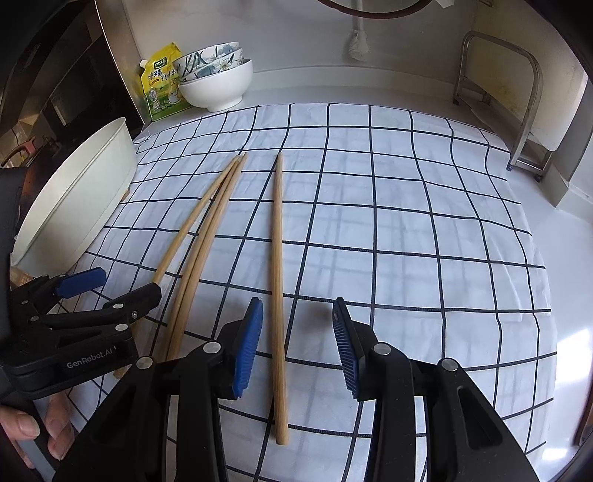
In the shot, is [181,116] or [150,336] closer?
[150,336]

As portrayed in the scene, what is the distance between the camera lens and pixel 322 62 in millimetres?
310

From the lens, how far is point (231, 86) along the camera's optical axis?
276 mm

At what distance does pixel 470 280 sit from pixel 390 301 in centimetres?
6.4

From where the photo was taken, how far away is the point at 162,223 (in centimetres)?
18.8

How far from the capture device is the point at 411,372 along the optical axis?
0.204ft

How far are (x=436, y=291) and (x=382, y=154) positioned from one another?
146 mm

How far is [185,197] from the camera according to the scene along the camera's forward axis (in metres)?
0.201

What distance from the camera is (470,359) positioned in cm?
9.7

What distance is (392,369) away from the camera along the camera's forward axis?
65 mm

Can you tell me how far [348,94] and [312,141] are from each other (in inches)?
7.14

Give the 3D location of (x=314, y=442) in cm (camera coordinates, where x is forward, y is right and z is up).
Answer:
(9.0, 0.9, -10.2)

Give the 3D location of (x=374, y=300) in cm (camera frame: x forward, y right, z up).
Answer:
(13.0, 4.6, -2.9)

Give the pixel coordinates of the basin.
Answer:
(81, 200)

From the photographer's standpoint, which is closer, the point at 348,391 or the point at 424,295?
the point at 348,391

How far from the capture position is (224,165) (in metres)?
0.222

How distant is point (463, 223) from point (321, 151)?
5.94 inches

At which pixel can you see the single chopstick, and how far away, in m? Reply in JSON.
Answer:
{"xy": [278, 296], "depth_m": 0.137}

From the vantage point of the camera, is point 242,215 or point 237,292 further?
point 242,215
